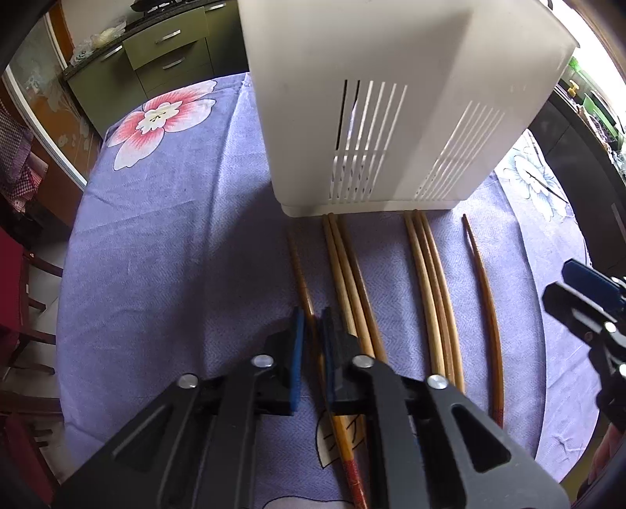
| the point at (285, 313) depth (from camera) | 13 centimetres. |
| d(the point at (330, 397), the point at (353, 306)) | 7 centimetres. |
| the point at (135, 148) camera depth | 19 centimetres. |
| range to the point at (353, 306) | 13 centimetres. |
| the point at (152, 331) camera depth | 12 centimetres. |
| the point at (251, 268) depth estimate | 14 centimetres. |
| depth at the point at (330, 397) | 7 centimetres. |
